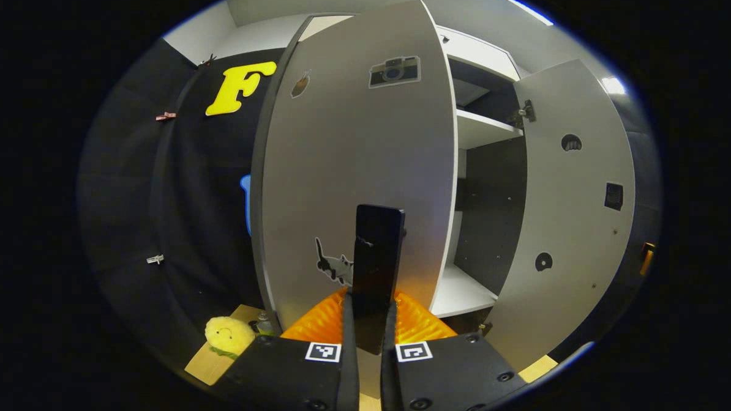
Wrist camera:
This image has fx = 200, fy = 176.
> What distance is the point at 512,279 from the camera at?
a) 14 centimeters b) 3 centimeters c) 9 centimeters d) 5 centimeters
c) 9 centimeters
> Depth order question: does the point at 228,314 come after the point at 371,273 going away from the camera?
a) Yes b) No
a) Yes
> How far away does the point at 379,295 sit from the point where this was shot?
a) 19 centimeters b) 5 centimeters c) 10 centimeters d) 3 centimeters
c) 10 centimeters
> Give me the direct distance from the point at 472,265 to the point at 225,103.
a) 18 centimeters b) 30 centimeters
b) 30 centimeters
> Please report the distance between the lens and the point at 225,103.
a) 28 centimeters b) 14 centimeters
b) 14 centimeters
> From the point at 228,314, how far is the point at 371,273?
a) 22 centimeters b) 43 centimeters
a) 22 centimeters
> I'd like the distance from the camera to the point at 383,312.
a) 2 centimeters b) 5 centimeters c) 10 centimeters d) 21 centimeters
c) 10 centimeters
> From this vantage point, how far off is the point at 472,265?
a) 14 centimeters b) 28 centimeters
a) 14 centimeters
